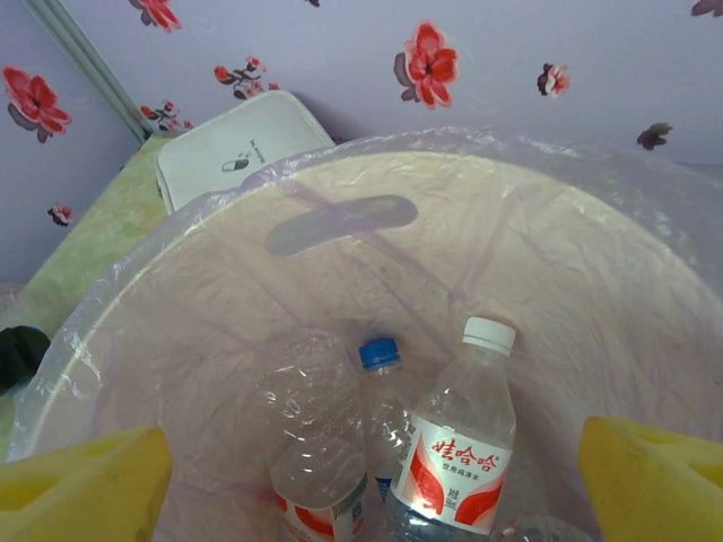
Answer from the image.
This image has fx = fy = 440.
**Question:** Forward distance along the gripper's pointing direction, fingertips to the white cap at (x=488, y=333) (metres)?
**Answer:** approx. 0.175 m

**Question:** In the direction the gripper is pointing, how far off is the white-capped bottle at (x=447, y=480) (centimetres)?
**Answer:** approx. 10.8 cm

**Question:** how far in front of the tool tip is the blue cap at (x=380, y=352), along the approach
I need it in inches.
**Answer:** approx. 8.5 in

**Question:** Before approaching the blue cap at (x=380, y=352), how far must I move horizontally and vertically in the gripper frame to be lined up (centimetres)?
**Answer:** 1.0 cm to the right and 12.9 cm down

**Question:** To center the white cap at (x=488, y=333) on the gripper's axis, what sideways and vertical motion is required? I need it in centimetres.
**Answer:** 7.9 cm to the right and 8.5 cm down

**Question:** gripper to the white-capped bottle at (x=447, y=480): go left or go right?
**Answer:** right

